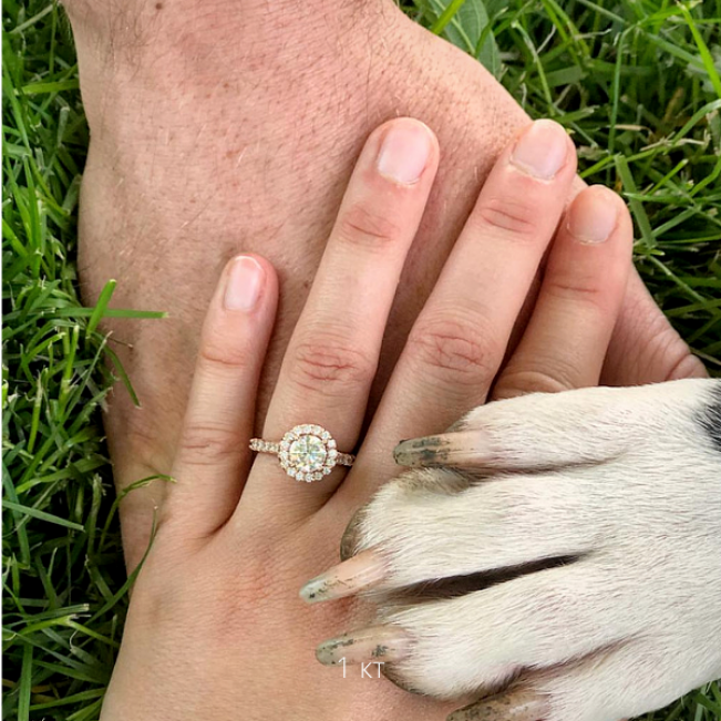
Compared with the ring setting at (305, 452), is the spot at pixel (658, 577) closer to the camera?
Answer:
yep
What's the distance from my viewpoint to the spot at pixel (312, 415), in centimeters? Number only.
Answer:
23.7
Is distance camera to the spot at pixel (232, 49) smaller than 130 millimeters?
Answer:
nope
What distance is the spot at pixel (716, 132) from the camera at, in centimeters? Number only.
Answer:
27.7
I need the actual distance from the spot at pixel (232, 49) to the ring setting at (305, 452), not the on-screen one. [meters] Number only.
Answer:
0.076
